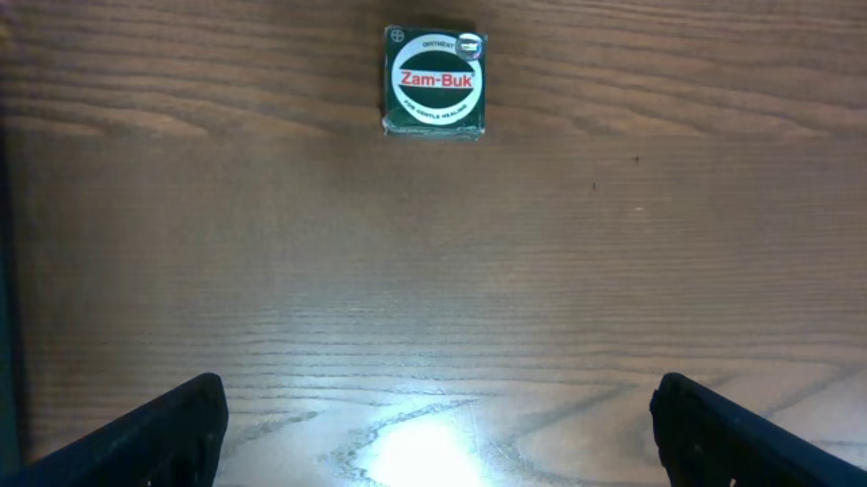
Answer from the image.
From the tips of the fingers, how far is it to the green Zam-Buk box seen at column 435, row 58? The green Zam-Buk box seen at column 435, row 58 is 22.9 cm away.
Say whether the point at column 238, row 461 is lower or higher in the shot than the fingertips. The point at column 238, row 461 is lower in the shot.
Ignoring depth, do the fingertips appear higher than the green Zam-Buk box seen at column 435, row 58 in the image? No.
